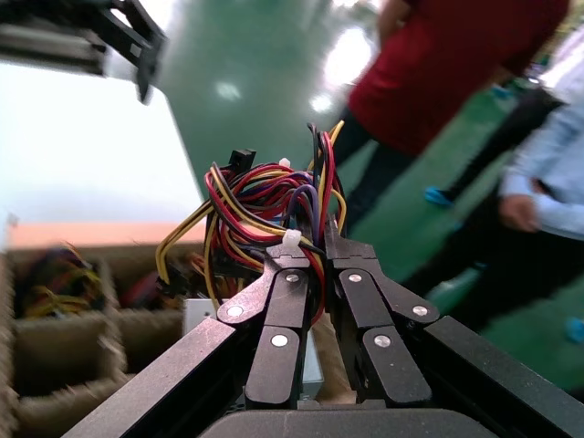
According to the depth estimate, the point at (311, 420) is 6.4 cm from the camera.
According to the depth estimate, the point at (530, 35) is 96.9 cm from the camera.
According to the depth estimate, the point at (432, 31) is 102.1 cm from the camera.
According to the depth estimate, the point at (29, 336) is 39.1 cm from the camera.
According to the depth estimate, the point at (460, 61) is 103.9 cm from the camera.
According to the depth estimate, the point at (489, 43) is 98.9 cm from the camera.
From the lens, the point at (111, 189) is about 70.8 cm away.
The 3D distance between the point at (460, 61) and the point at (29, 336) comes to 109.0 cm.
